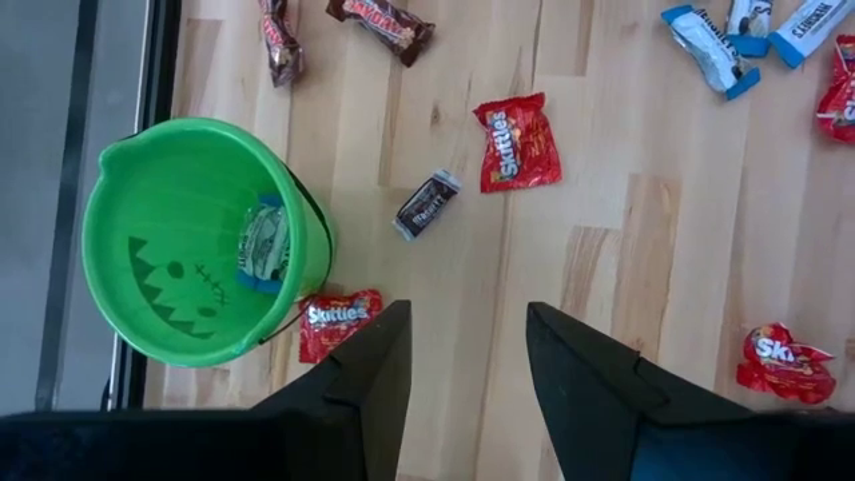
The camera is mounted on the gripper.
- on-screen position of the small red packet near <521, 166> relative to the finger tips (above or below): Above
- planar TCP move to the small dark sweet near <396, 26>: Left by 4.2 cm, then up by 10.6 cm
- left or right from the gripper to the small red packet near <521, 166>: Right
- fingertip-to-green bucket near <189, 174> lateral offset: Left by 20.4 cm
